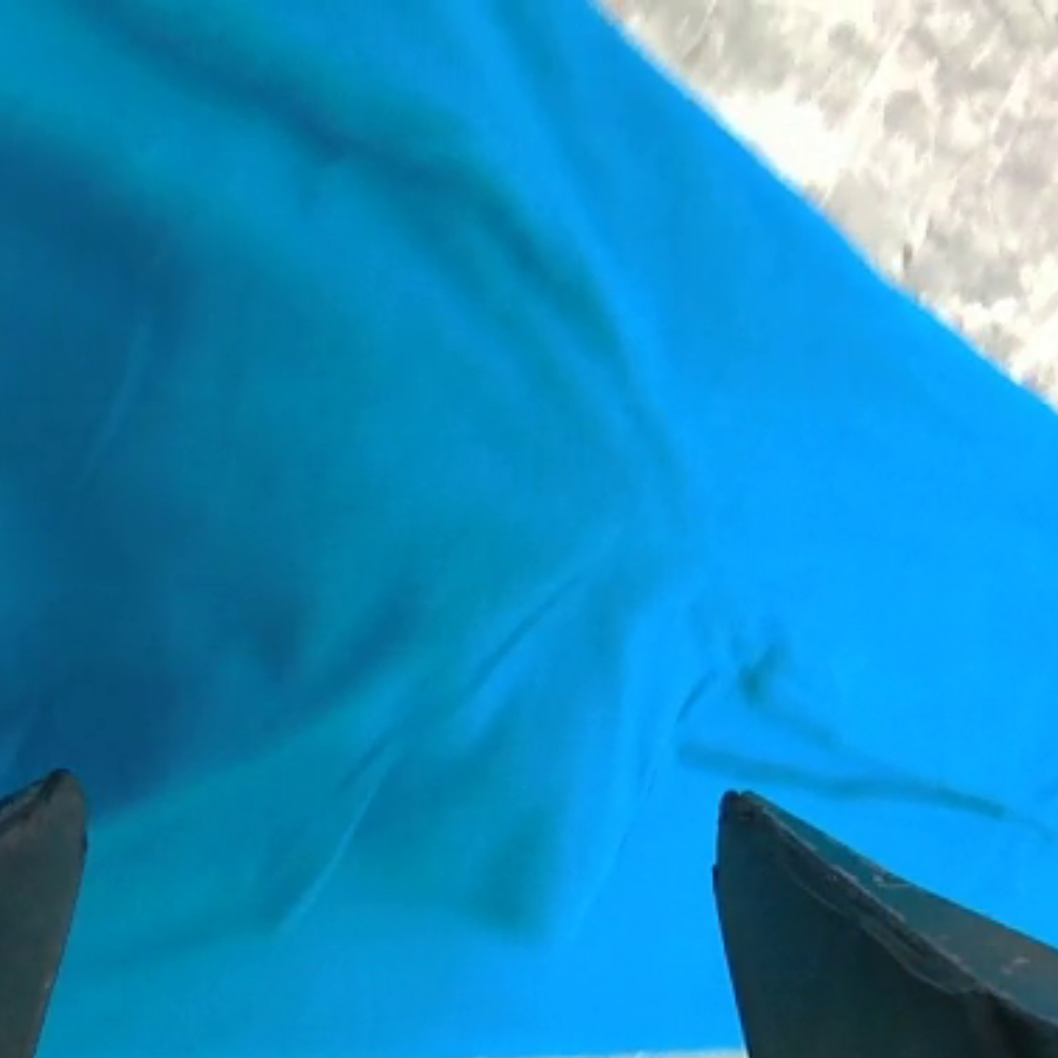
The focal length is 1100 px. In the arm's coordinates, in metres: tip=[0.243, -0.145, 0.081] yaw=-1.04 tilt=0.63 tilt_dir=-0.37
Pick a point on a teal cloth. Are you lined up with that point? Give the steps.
Teal cloth: pixel (326, 427)
Where the gripper would land if lowered straight down: (215, 604)
Gap right in the image: about 0.024 m
Gap up in the image: about 0.030 m
Image right, in the arm's axes = (cos(yaw), sin(yaw)) = (cos(-1.04), sin(-1.04)) = (0.506, -0.862)
Image up, in the arm's axes = (-sin(yaw), cos(yaw)) = (0.862, 0.506)
Move = gap right * image right + gap up * image up = 0.024 * (0.506, -0.862) + 0.030 * (0.862, 0.506) = (0.038, -0.006) m
Goal = tip + move = (0.243, -0.145) + (0.038, -0.006) = (0.281, -0.151) m
Length of the move = sqrt(0.038^2 + (-0.006)^2) = 0.038 m
Lined up (within 0.02 m)? 0.038 >= 0.02, so no
